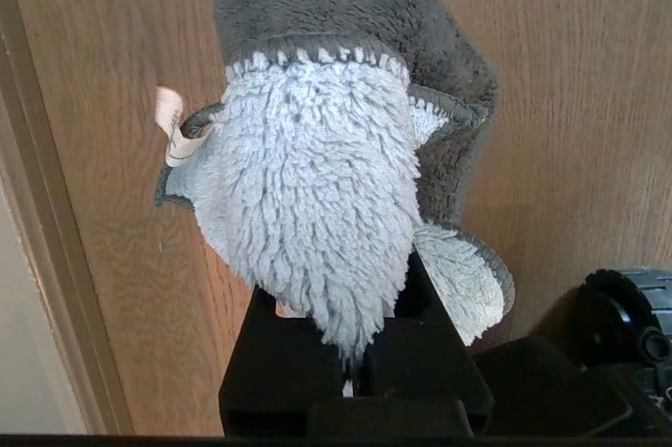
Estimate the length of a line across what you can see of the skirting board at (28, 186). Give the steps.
Actual span ≈ 5.8 cm
Edges: (5, 194), (63, 175)
Span in pixels = √((63 − 5)² + (194 − 175)²) = 61 px
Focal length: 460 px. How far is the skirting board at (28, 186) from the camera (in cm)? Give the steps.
Distance from the camera = focal length × actual span ÷ span in pixels = 460 × 5.8 ÷ 61 = 43.7 cm
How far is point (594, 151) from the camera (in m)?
0.462
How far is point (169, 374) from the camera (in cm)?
59.4
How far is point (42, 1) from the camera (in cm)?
39.1
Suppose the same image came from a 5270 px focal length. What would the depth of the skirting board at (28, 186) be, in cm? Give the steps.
Distance from the camera = focal length × actual span ÷ span in pixels = 5270 × 5.8 ÷ 61 = 501.1 cm
